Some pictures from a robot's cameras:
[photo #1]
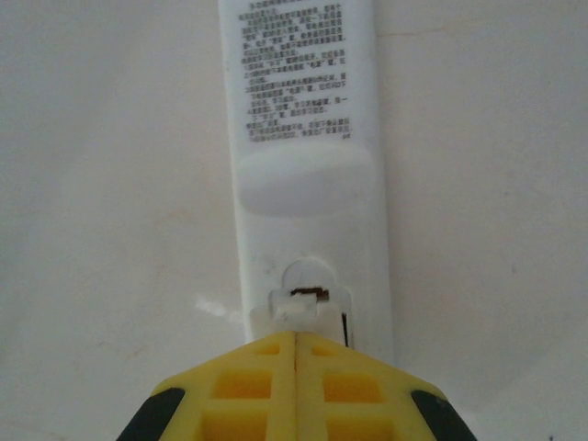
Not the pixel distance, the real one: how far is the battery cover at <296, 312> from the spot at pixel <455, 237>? ~5.9 centimeters.
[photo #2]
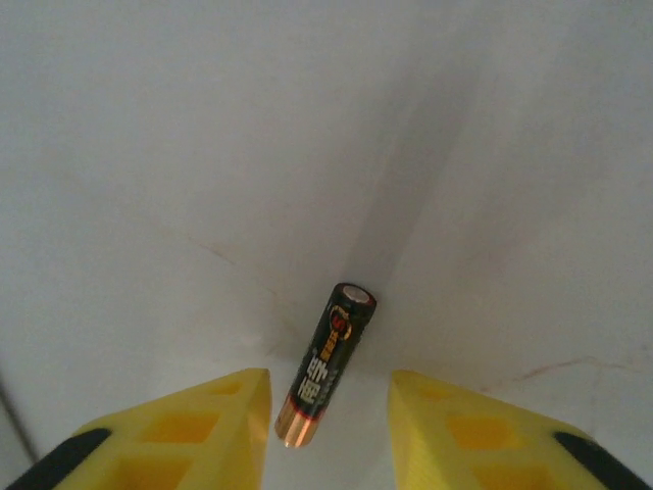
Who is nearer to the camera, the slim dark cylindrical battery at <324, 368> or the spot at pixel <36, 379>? The slim dark cylindrical battery at <324, 368>.
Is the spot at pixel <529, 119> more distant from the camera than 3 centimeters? Yep.
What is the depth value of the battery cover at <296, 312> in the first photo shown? ~9.9 centimeters.
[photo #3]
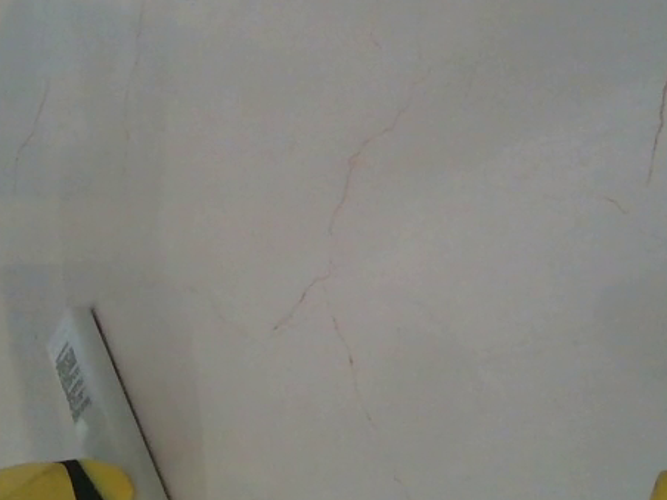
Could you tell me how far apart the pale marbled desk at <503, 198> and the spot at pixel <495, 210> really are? ~0.5 centimeters.
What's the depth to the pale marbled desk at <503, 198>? ~17.8 centimeters.
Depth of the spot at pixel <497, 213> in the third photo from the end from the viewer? ~11.5 centimeters.
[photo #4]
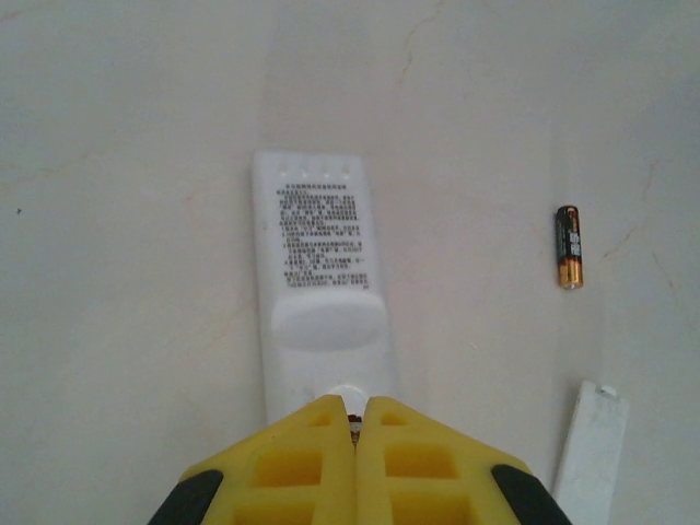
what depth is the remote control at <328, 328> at ~15.1 centimeters.
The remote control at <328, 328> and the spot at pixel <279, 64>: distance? ~13.4 centimeters.
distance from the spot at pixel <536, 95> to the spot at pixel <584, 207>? ~7.3 centimeters.
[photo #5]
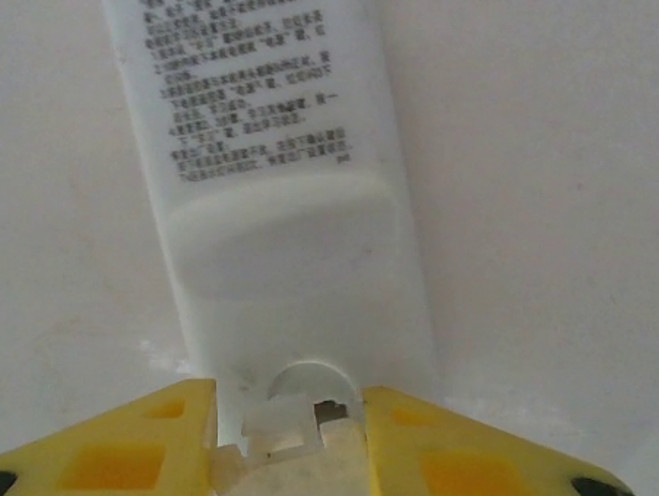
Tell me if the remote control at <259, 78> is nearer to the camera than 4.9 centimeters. Nope.
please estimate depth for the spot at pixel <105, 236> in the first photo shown ~14.5 centimeters.
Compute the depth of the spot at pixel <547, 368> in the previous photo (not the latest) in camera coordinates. ~19.0 centimeters.
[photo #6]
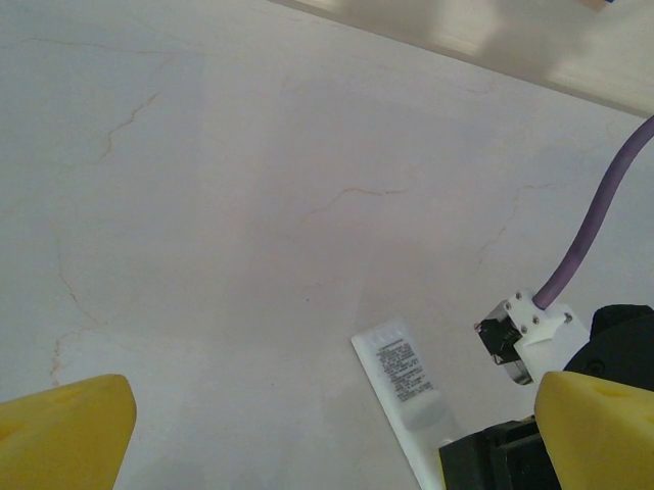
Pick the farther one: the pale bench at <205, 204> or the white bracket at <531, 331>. The pale bench.
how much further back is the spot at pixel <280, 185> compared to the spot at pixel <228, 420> ~10.7 centimeters.
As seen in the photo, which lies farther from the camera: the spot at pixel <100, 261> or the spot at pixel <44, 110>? The spot at pixel <44, 110>.
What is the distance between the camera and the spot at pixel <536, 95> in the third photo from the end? ~24.9 centimeters.
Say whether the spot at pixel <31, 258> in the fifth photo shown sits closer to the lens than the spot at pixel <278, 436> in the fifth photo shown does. Nope.
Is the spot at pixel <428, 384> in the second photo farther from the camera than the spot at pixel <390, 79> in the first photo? Nope.
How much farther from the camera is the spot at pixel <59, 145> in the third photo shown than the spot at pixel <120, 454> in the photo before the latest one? 31.0 centimeters.
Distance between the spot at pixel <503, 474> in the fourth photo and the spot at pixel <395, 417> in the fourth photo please ~2.5 centimeters.
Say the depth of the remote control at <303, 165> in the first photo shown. ~10.8 centimeters.
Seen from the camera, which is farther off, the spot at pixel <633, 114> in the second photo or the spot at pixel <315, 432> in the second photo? The spot at pixel <315, 432> in the second photo.
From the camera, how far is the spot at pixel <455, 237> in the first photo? ~11.8 centimeters.
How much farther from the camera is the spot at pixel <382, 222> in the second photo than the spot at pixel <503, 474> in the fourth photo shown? 2.6 centimeters.
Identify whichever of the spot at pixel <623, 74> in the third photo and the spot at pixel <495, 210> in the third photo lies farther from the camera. The spot at pixel <495, 210> in the third photo.
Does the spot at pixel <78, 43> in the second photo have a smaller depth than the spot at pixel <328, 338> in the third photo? Yep.
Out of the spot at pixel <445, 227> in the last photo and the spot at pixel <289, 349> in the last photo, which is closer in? The spot at pixel <289, 349> in the last photo.
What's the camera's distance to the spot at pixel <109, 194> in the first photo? ~14.3 centimeters.
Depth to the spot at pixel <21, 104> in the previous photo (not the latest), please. ~11.6 centimeters.
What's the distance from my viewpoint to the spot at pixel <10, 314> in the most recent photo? ~26.1 centimeters.
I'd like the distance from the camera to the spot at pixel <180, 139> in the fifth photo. ~10.2 centimeters.
